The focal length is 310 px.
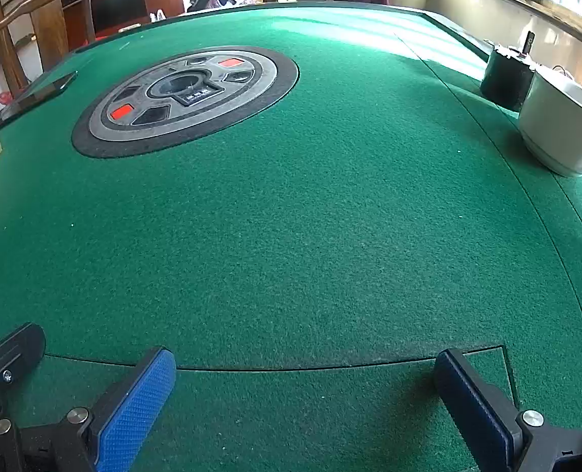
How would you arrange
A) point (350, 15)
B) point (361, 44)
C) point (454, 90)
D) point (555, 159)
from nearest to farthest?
point (555, 159) → point (454, 90) → point (361, 44) → point (350, 15)

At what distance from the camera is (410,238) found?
14.6cm

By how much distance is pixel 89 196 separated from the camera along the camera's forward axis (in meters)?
0.181

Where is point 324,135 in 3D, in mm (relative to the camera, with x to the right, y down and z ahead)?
(22, -68, 202)

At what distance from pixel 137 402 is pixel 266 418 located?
47 mm

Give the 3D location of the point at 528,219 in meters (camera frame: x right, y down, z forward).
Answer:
(0.146, -0.014, 0.153)

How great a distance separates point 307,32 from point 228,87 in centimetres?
20.3

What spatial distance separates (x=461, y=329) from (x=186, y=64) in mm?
366

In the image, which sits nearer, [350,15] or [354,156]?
[354,156]

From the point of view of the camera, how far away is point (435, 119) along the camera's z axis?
219 mm

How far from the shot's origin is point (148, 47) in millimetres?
403

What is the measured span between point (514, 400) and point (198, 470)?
130 mm

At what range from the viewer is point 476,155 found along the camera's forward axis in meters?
0.190

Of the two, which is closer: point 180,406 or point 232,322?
point 180,406

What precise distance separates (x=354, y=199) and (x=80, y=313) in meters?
0.154

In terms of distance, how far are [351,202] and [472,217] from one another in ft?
0.230

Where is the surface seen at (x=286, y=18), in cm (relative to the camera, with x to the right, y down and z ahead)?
(-1.1, -37.0, 43.8)

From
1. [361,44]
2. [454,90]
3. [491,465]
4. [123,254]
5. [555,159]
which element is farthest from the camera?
[361,44]

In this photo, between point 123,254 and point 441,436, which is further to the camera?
point 123,254

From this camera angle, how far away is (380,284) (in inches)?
5.19

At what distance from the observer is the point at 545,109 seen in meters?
0.163

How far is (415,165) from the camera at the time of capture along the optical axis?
0.181 m

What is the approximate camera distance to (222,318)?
12.5 centimetres
